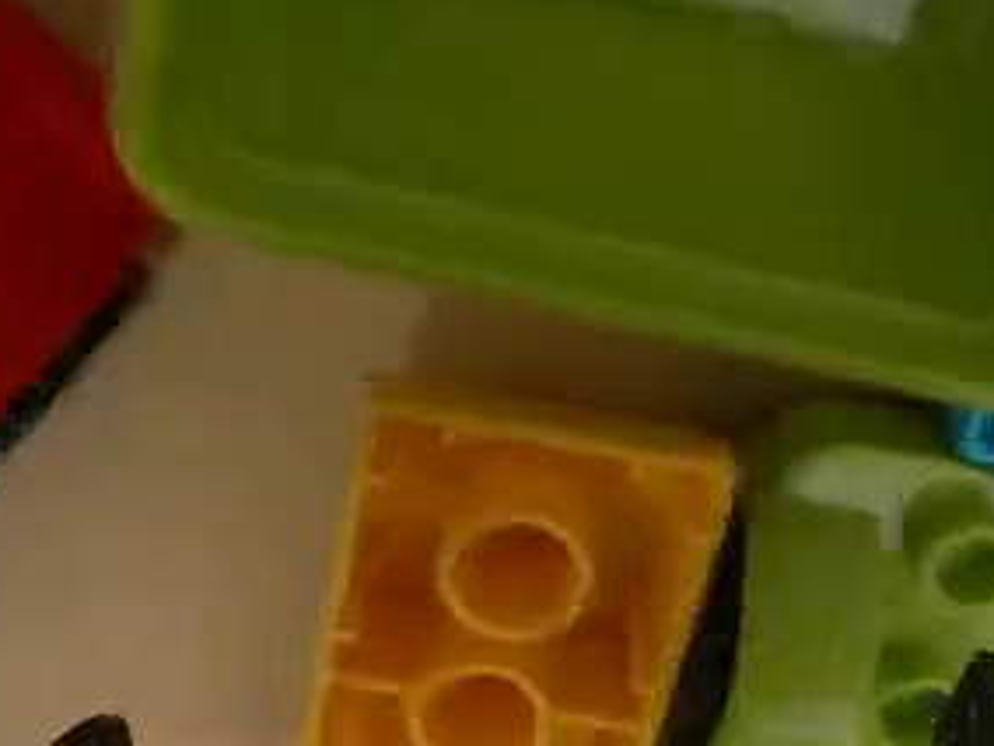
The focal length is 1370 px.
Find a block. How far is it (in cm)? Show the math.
Pixel: (523, 548)
Edges: (320, 667), (657, 731)
Apparent span = √((657 - 320)² + (731 - 667)²) = 343 px
True span ≈ 3.2 cm
Distance from the camera = focal length · true span / apparent span = 1370 · 3.2 / 343 = 12.8 cm
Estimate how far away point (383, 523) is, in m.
0.124
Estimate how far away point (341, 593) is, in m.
0.124
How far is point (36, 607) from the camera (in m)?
0.150
